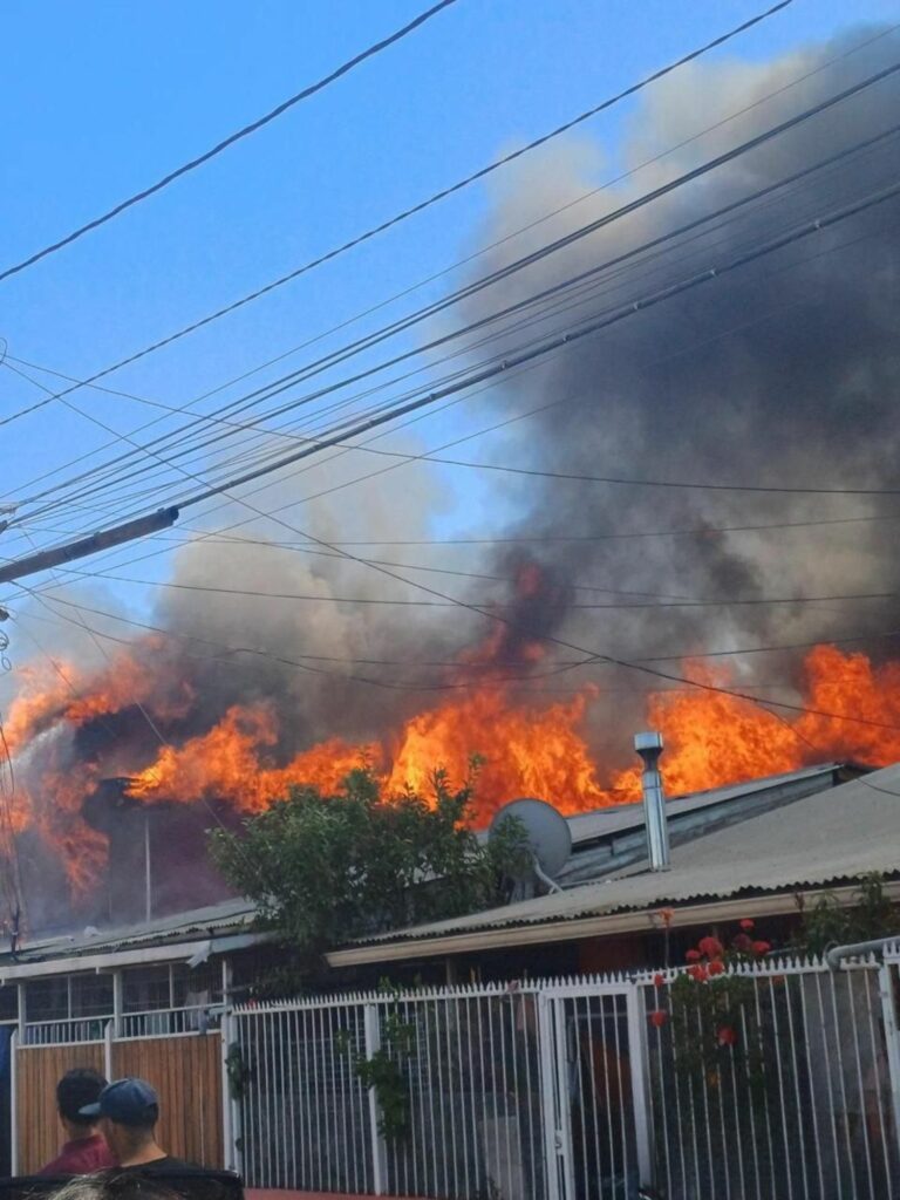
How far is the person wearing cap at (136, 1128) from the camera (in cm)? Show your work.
Endpoints: (112, 1082), (141, 1166)
Physical span ≈ 27.4 cm
Apparent span = √((141 − 112)² + (1166 − 1082)²) = 89 px
Focal length ≈ 1450 px
Depth = focal length × physical span / apparent span = 1450 × 27.4 / 89 = 446.4 cm
